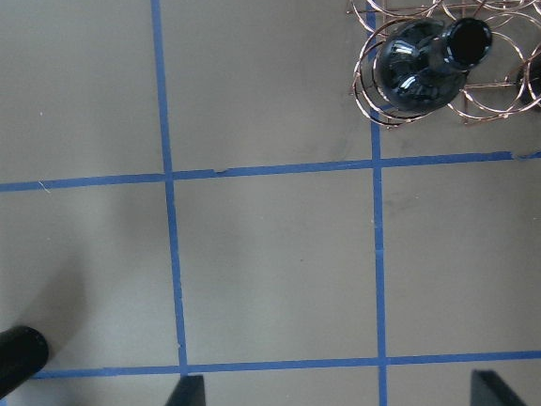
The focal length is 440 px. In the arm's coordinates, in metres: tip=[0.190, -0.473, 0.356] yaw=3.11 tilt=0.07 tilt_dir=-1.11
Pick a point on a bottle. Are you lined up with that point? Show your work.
Bottle: at (425, 61)
Where the gripper would land: (324, 256)
Offset right in the picture ≈ 0.071 m
Offset up in the picture ≈ 0.160 m
Picture right, in the arm's axes = (cos(yaw), sin(yaw)) = (cos(3.11), sin(3.11)) = (-1.000, 0.032)
Picture up, in the arm's axes = (-sin(yaw), cos(yaw)) = (-0.032, -1.000)
Move = offset right · picture right + offset up · picture up = 0.071 · (-1.000, 0.032) + 0.160 · (-0.032, -1.000) = (-0.076, -0.158) m
New position = tip + move = (0.190, -0.473) + (-0.076, -0.158) = (0.114, -0.631) m
Distance to move = √((-0.076)² + (-0.158)²) = 0.175 m
Lined up (within 0.02 m)? 0.175 ≥ 0.02, so no
